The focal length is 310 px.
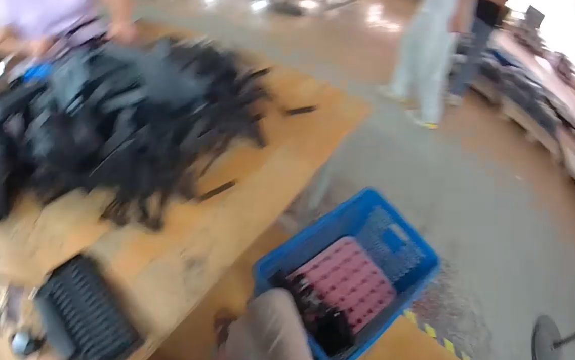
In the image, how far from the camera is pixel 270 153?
0.63m

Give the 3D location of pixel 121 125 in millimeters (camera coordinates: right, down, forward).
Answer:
(-265, -97, 453)

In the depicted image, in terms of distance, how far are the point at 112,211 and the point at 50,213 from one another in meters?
0.13

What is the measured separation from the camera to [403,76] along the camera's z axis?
1.92m

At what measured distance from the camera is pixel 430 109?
1.99 meters

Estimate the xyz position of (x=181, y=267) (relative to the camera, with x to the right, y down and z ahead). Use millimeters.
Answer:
(-159, 131, 437)

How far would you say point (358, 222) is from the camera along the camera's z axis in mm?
1264

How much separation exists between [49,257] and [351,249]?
1.17 m

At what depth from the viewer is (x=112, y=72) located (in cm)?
49.2

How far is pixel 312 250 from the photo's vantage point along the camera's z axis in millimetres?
1161

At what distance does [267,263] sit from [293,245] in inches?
4.11

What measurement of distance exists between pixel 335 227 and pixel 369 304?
359 millimetres

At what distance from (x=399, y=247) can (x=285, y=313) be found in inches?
27.33

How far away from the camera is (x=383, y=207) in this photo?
1.18 m

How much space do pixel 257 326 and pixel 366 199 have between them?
0.72 meters

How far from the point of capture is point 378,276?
4.161ft

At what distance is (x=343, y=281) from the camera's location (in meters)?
1.21

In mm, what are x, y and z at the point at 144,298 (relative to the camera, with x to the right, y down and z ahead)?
(-204, 170, 390)
